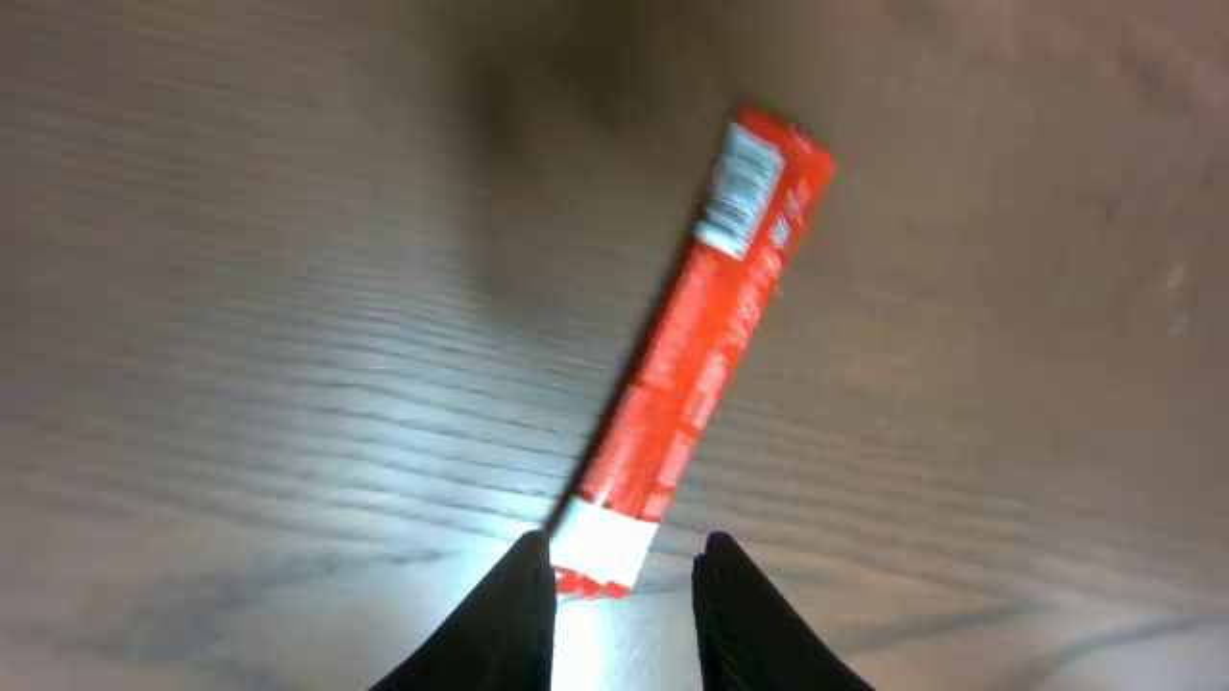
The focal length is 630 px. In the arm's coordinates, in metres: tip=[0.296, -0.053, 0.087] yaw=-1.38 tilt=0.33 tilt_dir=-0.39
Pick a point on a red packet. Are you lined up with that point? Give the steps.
Red packet: at (774, 166)
Spot straight below the gripper: (558, 399)
Gap right in the picture ~ 0.063 m
Gap up in the picture ~ 0.069 m
Picture right, in the arm's axes = (cos(yaw), sin(yaw)) = (cos(-1.38), sin(-1.38)) = (0.190, -0.982)
Picture up, in the arm's axes = (-sin(yaw), cos(yaw)) = (0.982, 0.190)
Move = gap right * picture right + gap up * picture up = 0.063 * (0.190, -0.982) + 0.069 * (0.982, 0.190) = (0.080, -0.049) m
New position = tip + move = (0.296, -0.053) + (0.080, -0.049) = (0.376, -0.102) m
Distance to move = sqrt(0.080**2 + (-0.049)**2) = 0.094 m
Lined up (within 0.02 m)? 0.094 >= 0.02, so no
